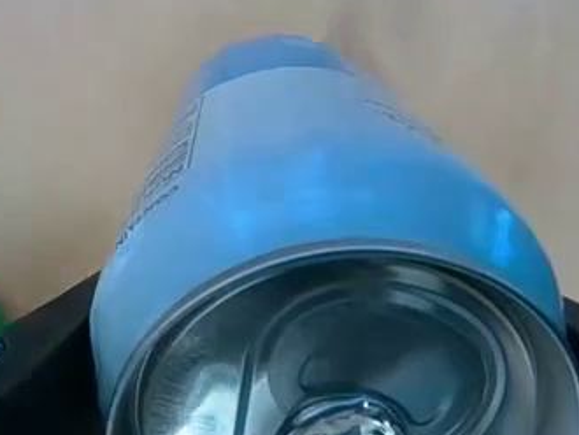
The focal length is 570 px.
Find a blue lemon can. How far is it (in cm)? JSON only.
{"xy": [335, 367], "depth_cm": 7.3}
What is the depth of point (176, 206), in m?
0.074
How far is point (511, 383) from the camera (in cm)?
7.5
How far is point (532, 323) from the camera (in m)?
0.070
